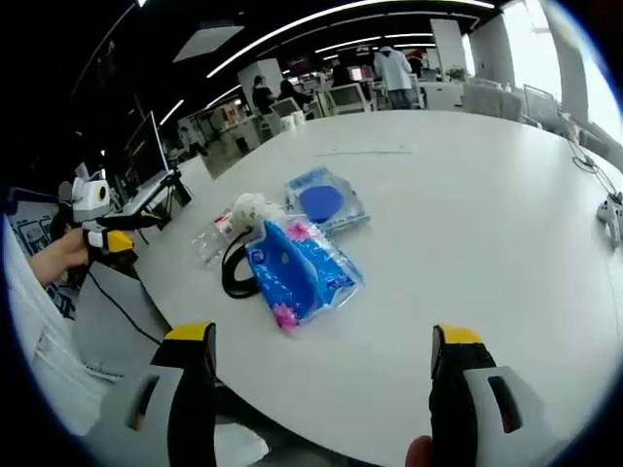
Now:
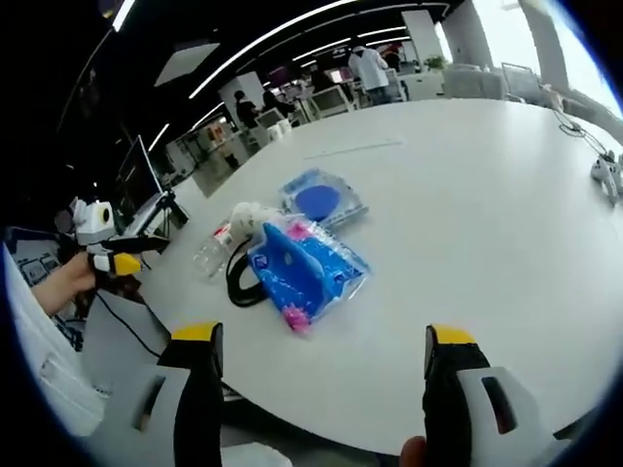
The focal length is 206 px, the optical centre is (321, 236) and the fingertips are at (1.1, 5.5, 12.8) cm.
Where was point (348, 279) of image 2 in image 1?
[340, 286]
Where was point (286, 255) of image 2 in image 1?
[283, 254]
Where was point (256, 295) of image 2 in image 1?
[249, 288]
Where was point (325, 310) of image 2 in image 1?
[314, 315]
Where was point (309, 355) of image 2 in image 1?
[297, 355]
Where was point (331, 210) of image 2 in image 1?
[333, 213]
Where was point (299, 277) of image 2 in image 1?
[293, 278]
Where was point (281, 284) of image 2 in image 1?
[275, 282]
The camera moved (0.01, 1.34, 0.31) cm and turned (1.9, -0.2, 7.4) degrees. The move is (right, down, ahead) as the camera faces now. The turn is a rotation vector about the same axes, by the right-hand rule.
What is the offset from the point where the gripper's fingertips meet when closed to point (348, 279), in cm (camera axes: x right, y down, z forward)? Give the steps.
Match in image 1: (340, 286)
Lens distortion: too large to triangulate
Depth by eye ~ 21.6 cm
Right of the camera = (x - centre x) * depth / focal length = (348 - 321) * 21.6 / 206 = 2.8 cm
Down from the camera = (y - centre y) * depth / focal length = (279 - 236) * 21.6 / 206 = 4.5 cm
From the fingertips = (right, down, depth) - fingertips = (2.8, 4.5, 21.6) - (1.1, 5.5, 12.8) = (1.7, -1.0, 8.8) cm
Between the fingers? no
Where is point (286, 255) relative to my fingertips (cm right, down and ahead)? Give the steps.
Match in image 1: (283, 254)
Lens distortion: small
Corrected for the turn = (283, 254) rotated by (-1.9, 0.2, -7.4) degrees = (287, 266)
Parallax in y = 266 - 255 = 11 px
Pixels from centre = 266 - 236 = 30 px
Depth = (focal length * move down - pixels from centre * move ahead) / parallax = (206 * 1.34 - 30 * 0.31) / 11 = (276.04 - 9.3) / 11 = 266.74 / 11 = 24.2 cm
Right of the camera = (x - centre x) * depth / focal length = (286 - 321) * 24.2 / 206 = -4.1 cm
Down from the camera = (y - centre y) * depth / focal length = (255 - 236) * 24.2 / 206 = 2.2 cm
From the fingertips = (right, down, depth) - fingertips = (-4.1, 2.2, 24.2) - (1.1, 5.5, 12.8) = (-5.2, -3.3, 11.4) cm
Between the fingers? no
